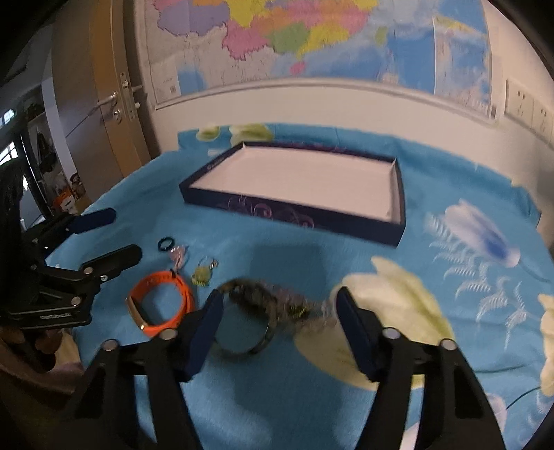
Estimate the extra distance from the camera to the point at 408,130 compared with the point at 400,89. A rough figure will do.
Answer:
2 inches.
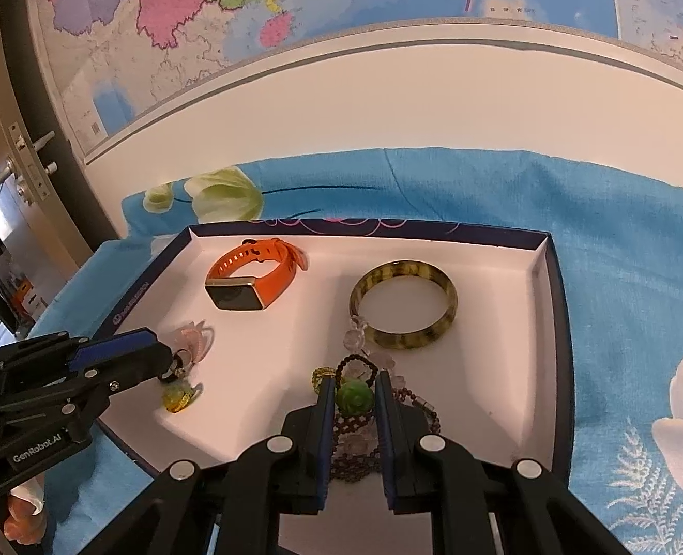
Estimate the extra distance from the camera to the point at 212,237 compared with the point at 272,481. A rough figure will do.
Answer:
8 inches.
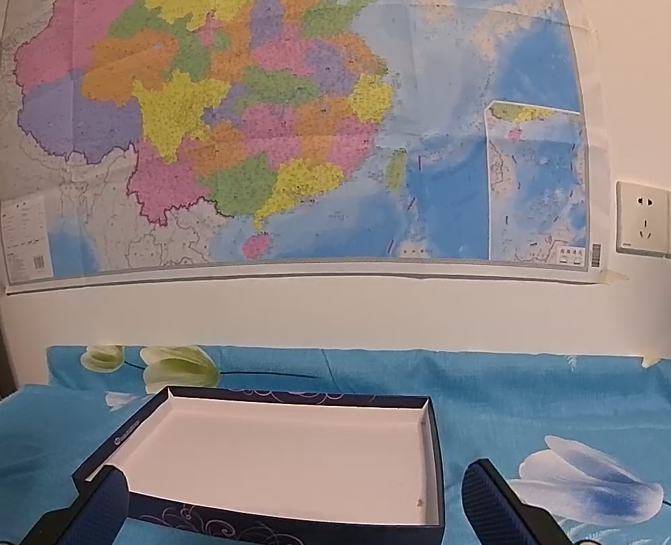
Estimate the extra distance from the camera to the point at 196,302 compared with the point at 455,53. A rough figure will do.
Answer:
4 inches.
